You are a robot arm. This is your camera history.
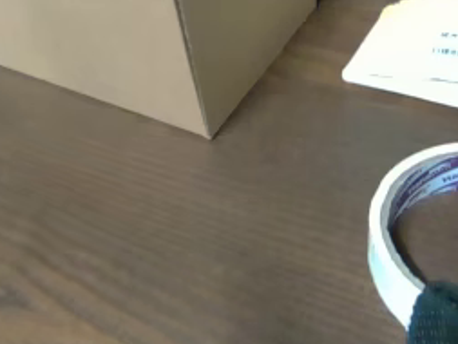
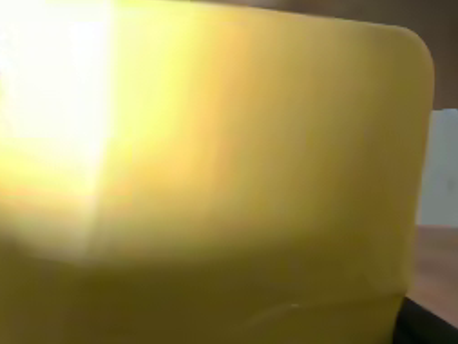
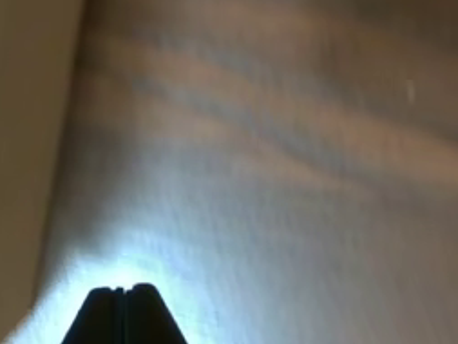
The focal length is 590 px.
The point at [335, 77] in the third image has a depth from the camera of 7 inches.
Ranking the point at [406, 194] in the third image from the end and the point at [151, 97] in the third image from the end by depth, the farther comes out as the point at [151, 97] in the third image from the end.
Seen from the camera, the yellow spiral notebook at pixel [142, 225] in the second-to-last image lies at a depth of 3 inches.
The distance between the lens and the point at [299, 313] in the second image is 3 inches.
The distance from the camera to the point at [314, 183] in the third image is 7 inches.
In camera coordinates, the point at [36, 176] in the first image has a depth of 13 inches.
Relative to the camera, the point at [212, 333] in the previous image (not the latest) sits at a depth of 3 inches.
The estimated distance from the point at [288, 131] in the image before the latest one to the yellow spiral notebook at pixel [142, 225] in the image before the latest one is 1 inch.
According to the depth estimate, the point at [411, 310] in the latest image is 7 inches from the camera.
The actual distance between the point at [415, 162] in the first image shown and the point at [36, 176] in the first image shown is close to 8 inches.
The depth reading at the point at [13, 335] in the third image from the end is 10 inches.
